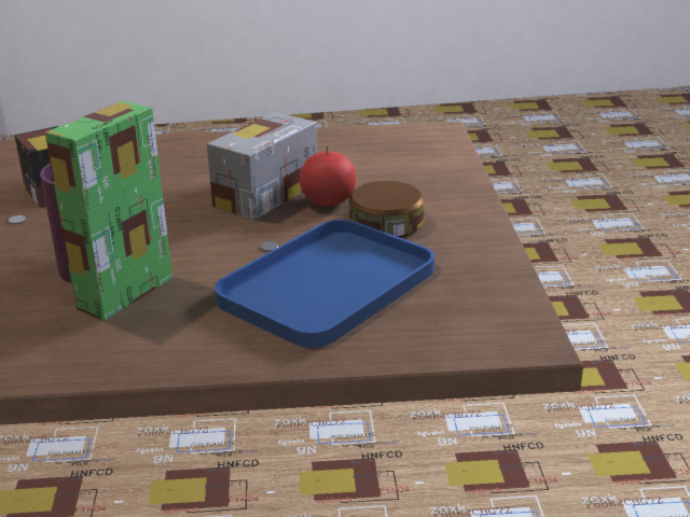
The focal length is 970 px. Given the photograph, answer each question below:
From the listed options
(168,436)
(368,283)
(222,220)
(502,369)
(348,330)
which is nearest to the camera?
(502,369)

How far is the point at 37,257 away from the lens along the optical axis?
1.035 meters

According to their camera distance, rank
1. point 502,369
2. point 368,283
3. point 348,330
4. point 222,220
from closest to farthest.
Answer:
point 502,369 → point 348,330 → point 368,283 → point 222,220

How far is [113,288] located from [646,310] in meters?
1.735

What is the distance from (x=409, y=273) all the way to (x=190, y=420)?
1150mm

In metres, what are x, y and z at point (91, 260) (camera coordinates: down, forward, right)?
(0.002, 0.893, -0.235)

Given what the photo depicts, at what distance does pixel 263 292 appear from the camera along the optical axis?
0.958 meters

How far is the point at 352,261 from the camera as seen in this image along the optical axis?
1.011 m

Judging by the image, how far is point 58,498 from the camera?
1.822 metres

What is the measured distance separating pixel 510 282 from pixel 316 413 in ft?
3.698

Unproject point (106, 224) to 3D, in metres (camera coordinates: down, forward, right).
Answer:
(-0.031, 0.890, -0.220)

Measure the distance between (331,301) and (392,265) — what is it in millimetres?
93

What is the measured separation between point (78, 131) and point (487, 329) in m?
0.411

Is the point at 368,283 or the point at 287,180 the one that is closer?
the point at 368,283

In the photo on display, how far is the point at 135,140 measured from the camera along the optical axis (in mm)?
894

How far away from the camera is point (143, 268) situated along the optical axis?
950mm

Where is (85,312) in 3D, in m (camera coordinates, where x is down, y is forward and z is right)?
(0.053, 0.934, -0.251)

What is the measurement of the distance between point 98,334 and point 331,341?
0.219 metres

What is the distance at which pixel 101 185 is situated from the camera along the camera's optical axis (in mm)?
873

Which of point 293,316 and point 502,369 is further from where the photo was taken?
point 293,316

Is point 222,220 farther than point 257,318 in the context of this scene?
Yes

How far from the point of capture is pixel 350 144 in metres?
1.298

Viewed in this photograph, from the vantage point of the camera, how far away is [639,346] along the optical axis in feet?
7.319
